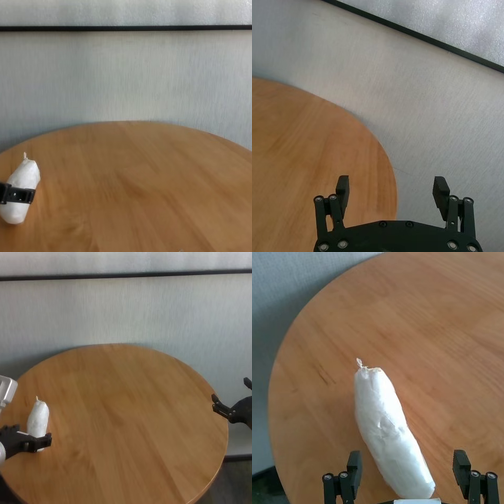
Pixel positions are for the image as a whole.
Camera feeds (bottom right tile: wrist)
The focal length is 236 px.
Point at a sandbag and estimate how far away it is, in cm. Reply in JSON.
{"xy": [388, 427], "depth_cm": 20.6}
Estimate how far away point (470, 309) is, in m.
0.353
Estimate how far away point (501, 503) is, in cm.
20.9
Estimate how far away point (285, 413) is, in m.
0.269
